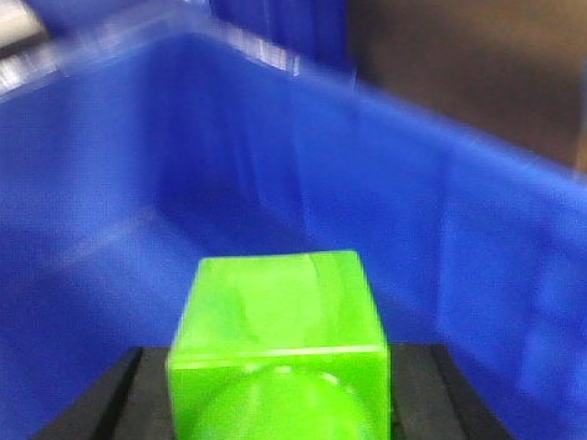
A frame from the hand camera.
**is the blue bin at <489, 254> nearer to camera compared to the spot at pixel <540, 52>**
Yes

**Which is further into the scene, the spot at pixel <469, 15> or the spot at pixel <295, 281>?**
The spot at pixel <469, 15>

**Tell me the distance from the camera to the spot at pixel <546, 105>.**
46.1 centimetres

